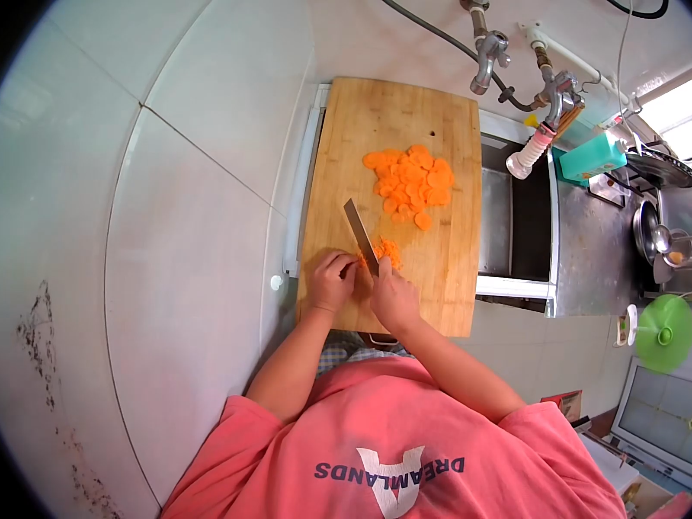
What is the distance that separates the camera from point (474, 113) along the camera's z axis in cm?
52.4

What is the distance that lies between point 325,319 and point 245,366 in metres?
0.156

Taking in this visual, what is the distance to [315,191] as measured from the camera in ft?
1.698

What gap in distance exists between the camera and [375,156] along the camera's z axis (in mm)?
504

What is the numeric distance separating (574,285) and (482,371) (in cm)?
48.5

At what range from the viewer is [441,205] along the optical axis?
51.1 centimetres

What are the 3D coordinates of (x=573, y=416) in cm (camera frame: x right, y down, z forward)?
(171.6, 123.4, 118.7)

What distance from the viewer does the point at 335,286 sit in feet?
1.456

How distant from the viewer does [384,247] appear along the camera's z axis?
50.6 centimetres

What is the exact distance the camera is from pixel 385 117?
52.4cm

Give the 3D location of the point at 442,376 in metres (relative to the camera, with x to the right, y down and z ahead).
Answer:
(0.132, 0.164, 0.328)

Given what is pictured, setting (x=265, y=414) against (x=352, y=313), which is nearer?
(x=265, y=414)

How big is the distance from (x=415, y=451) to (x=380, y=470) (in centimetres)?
4.1

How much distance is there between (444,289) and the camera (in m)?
0.508

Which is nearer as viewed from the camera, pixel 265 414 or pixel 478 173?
pixel 265 414

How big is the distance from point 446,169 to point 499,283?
0.284m

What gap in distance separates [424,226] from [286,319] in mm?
355

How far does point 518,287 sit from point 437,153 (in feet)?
1.198

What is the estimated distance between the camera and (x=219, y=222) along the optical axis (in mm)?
352

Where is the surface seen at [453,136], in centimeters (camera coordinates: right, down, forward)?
(23.8, -28.0, 51.9)
